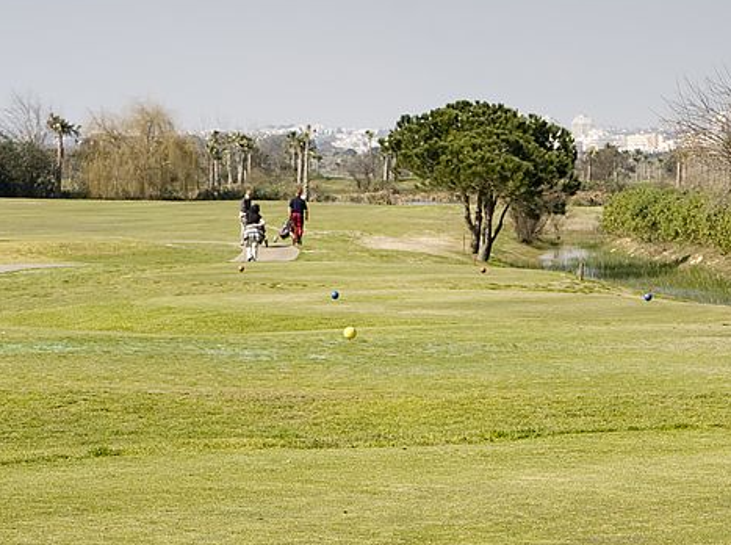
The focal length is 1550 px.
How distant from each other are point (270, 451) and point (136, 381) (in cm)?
679

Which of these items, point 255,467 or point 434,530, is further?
point 255,467

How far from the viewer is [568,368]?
27.6m

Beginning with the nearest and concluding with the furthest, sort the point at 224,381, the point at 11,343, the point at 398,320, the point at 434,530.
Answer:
the point at 434,530
the point at 224,381
the point at 11,343
the point at 398,320

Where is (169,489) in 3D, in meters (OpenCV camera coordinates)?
(-2.03, 2.24, 15.90)

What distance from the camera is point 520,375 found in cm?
2698

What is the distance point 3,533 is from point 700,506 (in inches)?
251

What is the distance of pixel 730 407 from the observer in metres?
23.4

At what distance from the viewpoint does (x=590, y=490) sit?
15395mm

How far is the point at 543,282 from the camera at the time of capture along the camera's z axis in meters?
55.2

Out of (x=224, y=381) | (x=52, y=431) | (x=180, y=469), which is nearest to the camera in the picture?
(x=180, y=469)

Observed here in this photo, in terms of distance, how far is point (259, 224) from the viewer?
5881cm

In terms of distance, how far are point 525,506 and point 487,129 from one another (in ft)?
217

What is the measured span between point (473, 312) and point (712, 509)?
81.9 feet

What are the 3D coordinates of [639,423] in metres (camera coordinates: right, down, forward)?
(3.92, 2.16, 22.16)

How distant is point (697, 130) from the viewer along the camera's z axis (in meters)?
60.9

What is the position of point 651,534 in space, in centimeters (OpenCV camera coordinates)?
(243, 222, 1305)

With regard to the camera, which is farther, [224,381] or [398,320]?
[398,320]

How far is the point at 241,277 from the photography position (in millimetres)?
52674

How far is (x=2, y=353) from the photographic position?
96.8 feet

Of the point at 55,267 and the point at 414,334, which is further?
the point at 55,267

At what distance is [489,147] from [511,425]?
5701 centimetres

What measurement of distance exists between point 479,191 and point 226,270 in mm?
26921
